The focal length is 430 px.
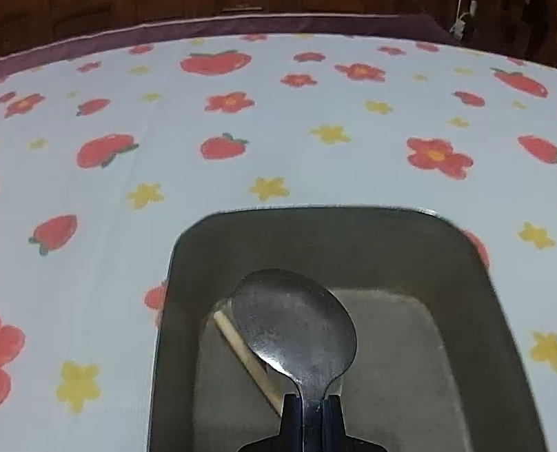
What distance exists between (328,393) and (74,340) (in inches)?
5.50

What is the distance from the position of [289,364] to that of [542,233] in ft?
0.730

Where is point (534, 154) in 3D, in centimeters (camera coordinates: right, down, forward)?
(22.7, -7.4, 33.0)

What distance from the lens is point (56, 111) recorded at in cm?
39.3

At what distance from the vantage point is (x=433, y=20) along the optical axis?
104.3cm

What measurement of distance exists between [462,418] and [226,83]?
1.198 ft

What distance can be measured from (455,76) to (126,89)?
14.43 inches

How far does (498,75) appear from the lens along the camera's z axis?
0.481 meters

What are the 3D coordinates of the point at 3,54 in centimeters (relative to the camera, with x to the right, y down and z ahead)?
(-85.5, -57.8, 104.8)

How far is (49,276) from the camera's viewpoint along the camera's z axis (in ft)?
0.733

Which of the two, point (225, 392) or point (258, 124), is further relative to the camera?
point (258, 124)

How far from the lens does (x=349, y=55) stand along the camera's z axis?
0.480m

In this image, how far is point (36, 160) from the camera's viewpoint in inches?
12.66

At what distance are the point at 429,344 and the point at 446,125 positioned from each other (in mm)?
237

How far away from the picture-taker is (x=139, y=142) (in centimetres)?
32.8

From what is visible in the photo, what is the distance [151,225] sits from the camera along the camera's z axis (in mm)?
252

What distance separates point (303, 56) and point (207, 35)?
0.532 meters

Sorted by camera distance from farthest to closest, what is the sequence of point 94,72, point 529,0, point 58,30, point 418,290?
1. point 58,30
2. point 529,0
3. point 94,72
4. point 418,290

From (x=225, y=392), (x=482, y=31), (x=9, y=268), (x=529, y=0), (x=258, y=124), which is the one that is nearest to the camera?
(x=225, y=392)

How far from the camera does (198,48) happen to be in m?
0.501

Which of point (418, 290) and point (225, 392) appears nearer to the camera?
point (225, 392)

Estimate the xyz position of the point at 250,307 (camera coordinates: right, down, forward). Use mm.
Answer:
(-9, 26, 133)

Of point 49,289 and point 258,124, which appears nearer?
point 49,289
